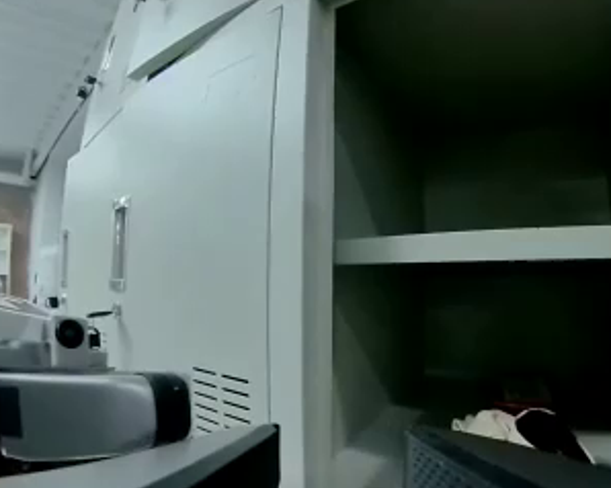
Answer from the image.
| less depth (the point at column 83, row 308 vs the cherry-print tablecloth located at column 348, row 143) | not visible |
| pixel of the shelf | column 532, row 240 |
